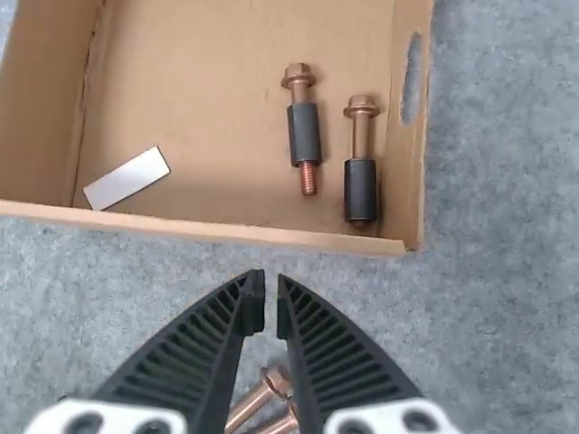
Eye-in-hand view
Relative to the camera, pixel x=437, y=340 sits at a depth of 0.230 m.
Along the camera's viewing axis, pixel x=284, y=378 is 0.218 m out.
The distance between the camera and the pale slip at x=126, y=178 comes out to 0.241 m.
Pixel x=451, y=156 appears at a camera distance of 0.243 m.
